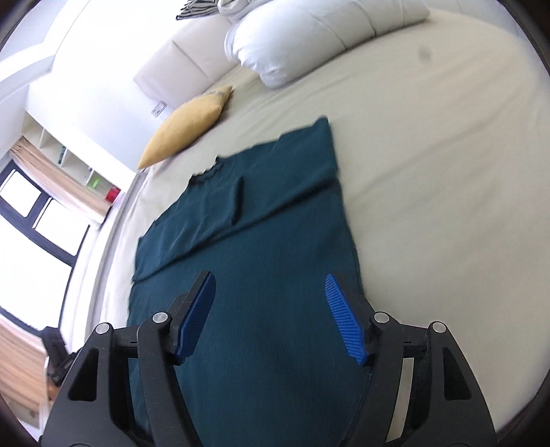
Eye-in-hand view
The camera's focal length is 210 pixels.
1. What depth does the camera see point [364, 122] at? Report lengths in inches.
around 10.8 inches
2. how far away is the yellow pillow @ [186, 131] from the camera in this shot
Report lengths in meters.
around 0.757 meters
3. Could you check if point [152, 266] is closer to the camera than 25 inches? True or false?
true
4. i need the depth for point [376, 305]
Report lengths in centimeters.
around 15.6 centimeters
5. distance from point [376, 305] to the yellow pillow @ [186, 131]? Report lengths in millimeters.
around 860 millimeters
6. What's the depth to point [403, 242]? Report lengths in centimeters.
around 16.8 centimeters
